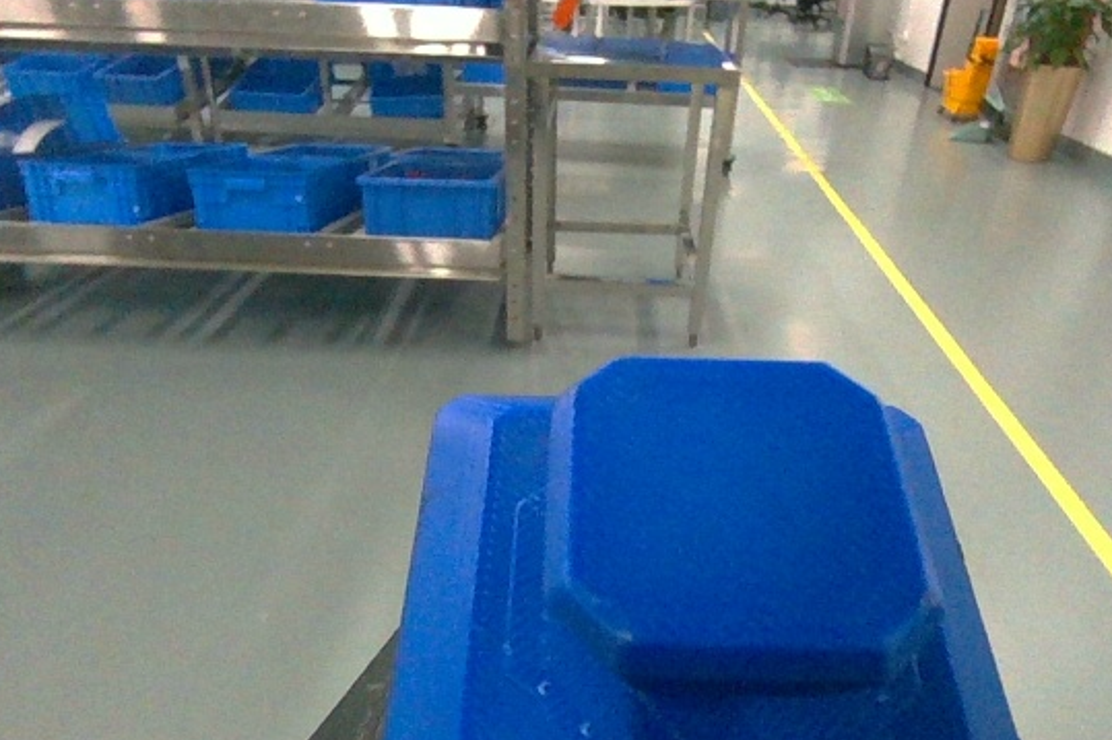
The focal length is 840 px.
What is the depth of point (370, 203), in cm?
213.9
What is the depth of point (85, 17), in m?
1.897
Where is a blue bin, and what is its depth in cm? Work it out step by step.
Position in the image: (434, 192)
Endpoints: (364, 193), (504, 193)
Apparent span = 504 - 364 = 140 px
Real span ~ 35.8 cm
Distance from the camera = focal length * real span / apparent span = 840 * 35.8 / 140 = 214.8 cm
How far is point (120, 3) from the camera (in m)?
1.888
